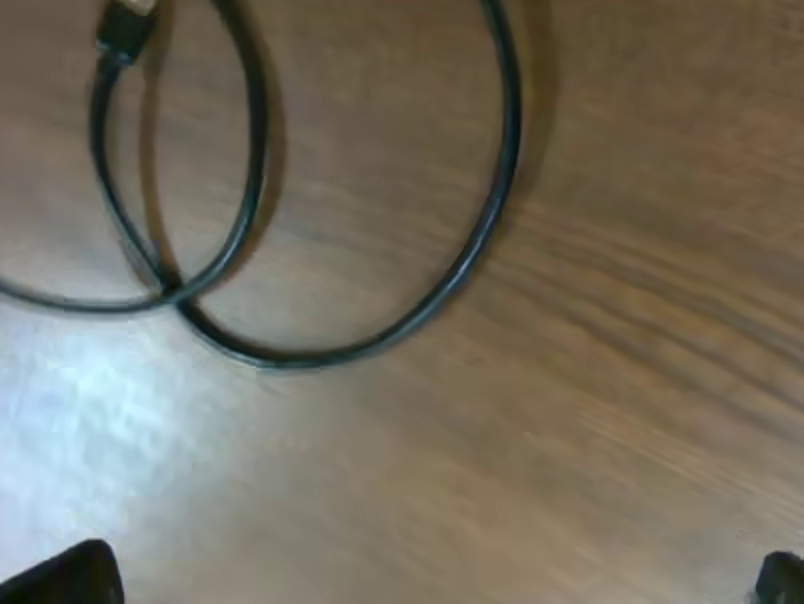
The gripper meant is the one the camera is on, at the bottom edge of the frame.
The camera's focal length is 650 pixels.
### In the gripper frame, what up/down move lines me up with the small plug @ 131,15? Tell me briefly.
Move the gripper 8 centimetres up.

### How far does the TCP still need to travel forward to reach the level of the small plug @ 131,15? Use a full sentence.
The axial distance from the jaws to the small plug @ 131,15 is 19 centimetres.

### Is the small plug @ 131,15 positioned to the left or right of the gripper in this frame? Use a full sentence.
Horizontally, the small plug @ 131,15 is offset from the gripper to the left.

